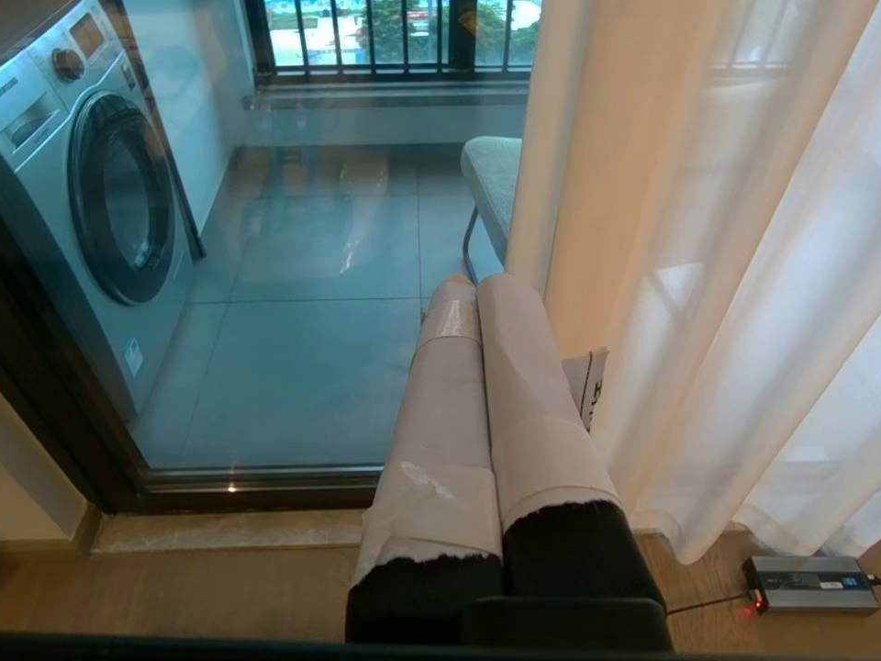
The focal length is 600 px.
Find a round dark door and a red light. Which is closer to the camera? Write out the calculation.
Round dark door: at (82, 198), depth ≈ 79.9 cm
Red light: at (759, 606), depth ≈ 118.2 cm
Compare the depths: 79.9 < 118.2
Answer: round dark door
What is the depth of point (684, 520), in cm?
119.8
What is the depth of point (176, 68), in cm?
67.5
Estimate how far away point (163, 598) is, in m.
1.19
